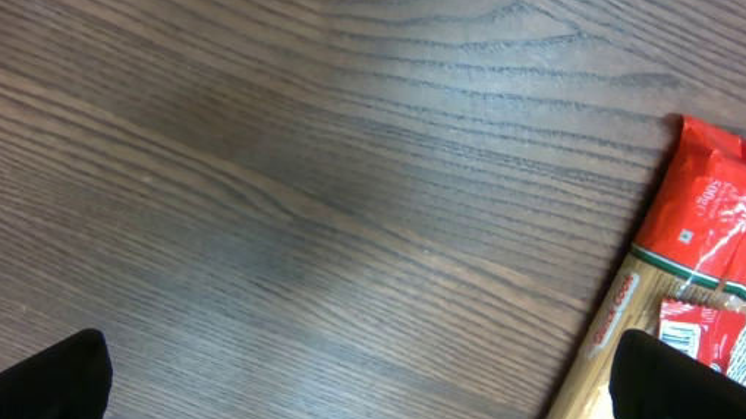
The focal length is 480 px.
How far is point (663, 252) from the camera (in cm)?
22.0
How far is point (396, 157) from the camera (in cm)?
23.5
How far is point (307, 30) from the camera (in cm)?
22.2
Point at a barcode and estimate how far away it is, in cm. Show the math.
Position in the image: (679, 333)
Edges: (660, 336), (699, 342)
Apparent span = √((699 - 660)² + (342 - 336)²) = 39 px
True span ≈ 1.7 cm
Depth = focal length · true span / apparent span = 480 · 1.7 / 39 = 20.9 cm
